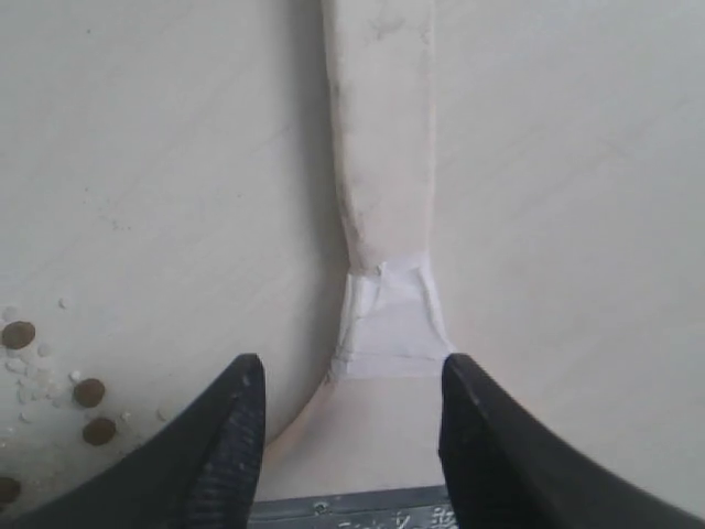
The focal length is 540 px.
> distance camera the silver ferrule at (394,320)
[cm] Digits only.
14.4
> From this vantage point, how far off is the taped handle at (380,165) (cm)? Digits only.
13.4
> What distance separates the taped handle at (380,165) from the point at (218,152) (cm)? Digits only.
4.3
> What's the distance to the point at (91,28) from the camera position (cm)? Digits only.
13.4
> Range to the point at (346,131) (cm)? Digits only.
13.2
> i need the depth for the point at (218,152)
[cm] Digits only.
14.3
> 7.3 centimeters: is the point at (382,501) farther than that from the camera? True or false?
True.
